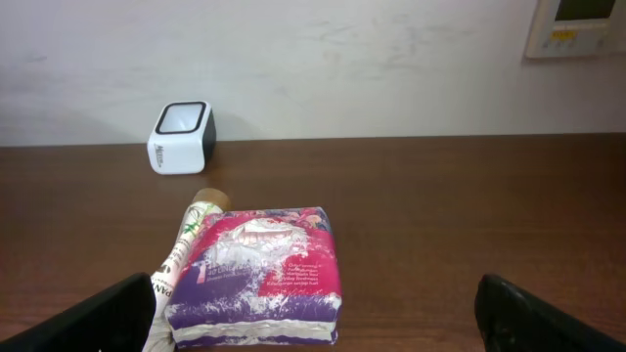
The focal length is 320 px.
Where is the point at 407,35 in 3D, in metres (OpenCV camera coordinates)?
(0.166, -0.237, 0.538)

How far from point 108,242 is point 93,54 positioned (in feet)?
1.296

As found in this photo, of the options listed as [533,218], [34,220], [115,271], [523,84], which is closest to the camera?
[115,271]

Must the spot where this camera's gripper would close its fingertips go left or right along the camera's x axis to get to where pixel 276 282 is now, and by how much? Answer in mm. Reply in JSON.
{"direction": "left", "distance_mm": 26}

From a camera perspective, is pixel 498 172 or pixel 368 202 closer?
pixel 368 202

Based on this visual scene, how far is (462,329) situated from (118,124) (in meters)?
0.686

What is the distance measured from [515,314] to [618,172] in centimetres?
56.9

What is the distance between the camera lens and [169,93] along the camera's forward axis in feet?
1.997

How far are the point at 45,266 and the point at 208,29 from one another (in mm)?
424

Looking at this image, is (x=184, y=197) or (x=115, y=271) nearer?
(x=115, y=271)

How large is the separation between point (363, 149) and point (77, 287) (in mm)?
454

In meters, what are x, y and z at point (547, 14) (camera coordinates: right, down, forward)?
(0.386, -0.262, 0.512)

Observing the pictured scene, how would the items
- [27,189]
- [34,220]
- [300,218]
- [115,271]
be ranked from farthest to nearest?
1. [27,189]
2. [34,220]
3. [115,271]
4. [300,218]

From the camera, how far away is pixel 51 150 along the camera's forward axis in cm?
64.8

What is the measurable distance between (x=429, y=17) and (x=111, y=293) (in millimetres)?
587

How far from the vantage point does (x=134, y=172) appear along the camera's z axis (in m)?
0.541

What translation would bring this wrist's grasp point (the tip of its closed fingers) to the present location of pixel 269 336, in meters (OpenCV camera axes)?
(-0.031, 0.089, 0.147)

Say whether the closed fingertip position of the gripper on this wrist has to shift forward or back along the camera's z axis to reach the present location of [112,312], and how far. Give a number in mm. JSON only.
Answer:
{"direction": "back", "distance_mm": 18}

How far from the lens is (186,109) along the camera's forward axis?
22.01 inches

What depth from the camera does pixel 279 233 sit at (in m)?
0.284

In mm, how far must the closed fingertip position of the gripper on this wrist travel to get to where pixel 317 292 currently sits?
149

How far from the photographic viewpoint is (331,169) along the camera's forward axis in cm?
51.8

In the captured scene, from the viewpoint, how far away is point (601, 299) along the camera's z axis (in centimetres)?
28.4

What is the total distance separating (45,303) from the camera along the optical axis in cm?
30.7

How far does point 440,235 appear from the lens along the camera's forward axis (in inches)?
14.47

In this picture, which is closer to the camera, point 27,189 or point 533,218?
point 533,218

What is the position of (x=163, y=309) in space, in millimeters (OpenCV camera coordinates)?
(-115, 106, 248)
